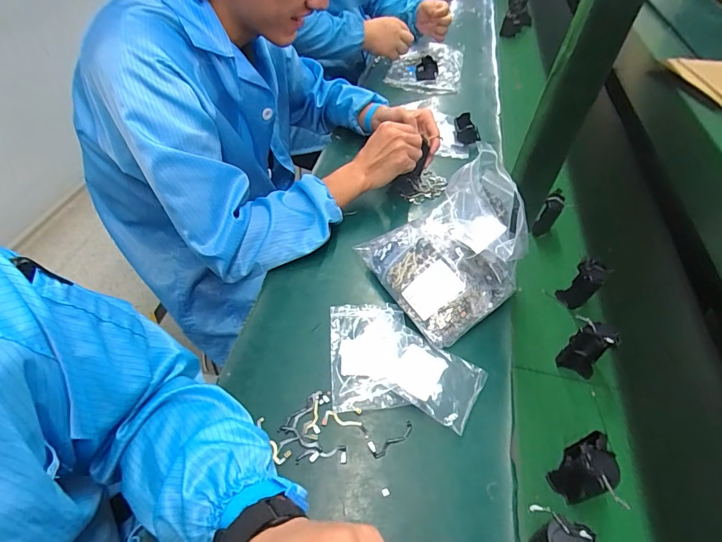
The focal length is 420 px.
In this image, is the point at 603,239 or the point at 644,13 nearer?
the point at 603,239

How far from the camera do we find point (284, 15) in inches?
22.92

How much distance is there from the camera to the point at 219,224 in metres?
0.573

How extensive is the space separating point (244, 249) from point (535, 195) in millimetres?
397

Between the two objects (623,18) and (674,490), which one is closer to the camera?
(623,18)

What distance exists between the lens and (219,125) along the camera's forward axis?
1.983ft

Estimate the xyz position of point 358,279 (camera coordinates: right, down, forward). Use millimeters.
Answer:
(-3, 13, 604)

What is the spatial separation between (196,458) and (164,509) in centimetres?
4.4

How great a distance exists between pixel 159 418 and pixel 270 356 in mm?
155

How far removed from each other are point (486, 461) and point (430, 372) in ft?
0.361

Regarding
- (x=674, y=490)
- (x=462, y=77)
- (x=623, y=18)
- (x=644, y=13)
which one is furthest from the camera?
(x=644, y=13)

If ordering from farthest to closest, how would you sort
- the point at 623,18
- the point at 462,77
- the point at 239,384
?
the point at 462,77
the point at 239,384
the point at 623,18

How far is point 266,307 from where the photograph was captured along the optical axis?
0.572 m

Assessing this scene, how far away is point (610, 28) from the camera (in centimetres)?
37.5

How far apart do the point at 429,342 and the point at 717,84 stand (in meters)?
1.197

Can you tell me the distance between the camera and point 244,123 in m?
0.695

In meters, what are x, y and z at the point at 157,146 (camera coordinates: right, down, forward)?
(-0.253, -0.155, 0.520)

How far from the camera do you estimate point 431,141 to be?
2.386ft

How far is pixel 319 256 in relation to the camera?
2.105 ft

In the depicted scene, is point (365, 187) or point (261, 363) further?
point (365, 187)

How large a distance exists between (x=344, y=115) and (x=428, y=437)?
0.656m

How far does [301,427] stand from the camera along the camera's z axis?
45.6 cm

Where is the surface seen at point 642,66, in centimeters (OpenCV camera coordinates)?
(82.5, -59.9, 122.6)
